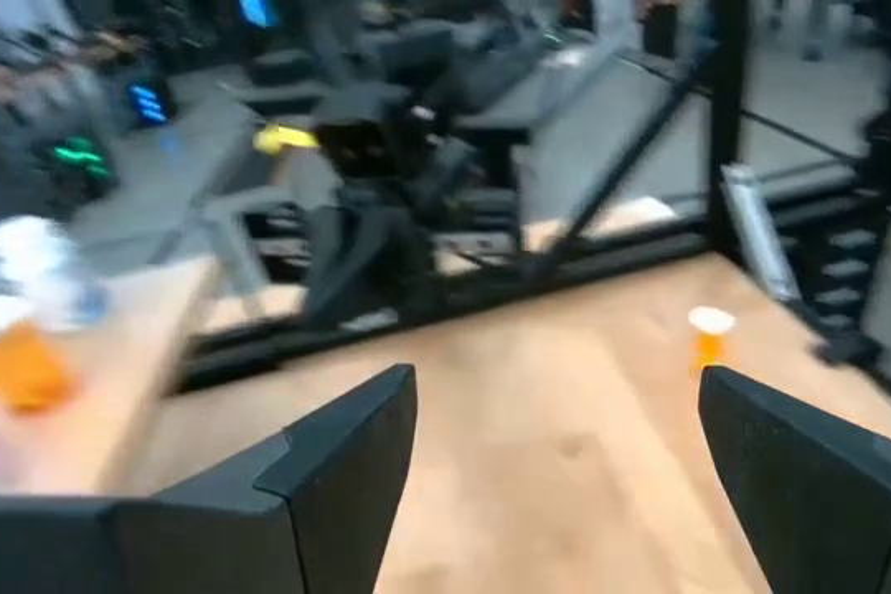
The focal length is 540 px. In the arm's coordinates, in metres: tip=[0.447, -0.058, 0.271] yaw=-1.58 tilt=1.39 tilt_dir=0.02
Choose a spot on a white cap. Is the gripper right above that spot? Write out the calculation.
White cap: at (2, 311)
Spot straight below the gripper: below the image
Offset right in the image: about -0.328 m
Offset up in the image: about 0.187 m
Image right, in the arm's axes = (cos(yaw), sin(yaw)) = (cos(-1.58), sin(-1.58)) = (-0.009, -1.000)
Image up, in the arm's axes = (-sin(yaw), cos(yaw)) = (1.000, -0.009)
Move = offset right * image right + offset up * image up = -0.328 * (-0.009, -1.000) + 0.187 * (1.000, -0.009) = (0.190, 0.326) m
Target = tip + move = (0.447, -0.058) + (0.190, 0.326) = (0.637, 0.268) m
Length of the move = sqrt(0.190^2 + 0.326^2) = 0.377 m
Lined up (within 0.02 m)? 0.377 >= 0.02, so no
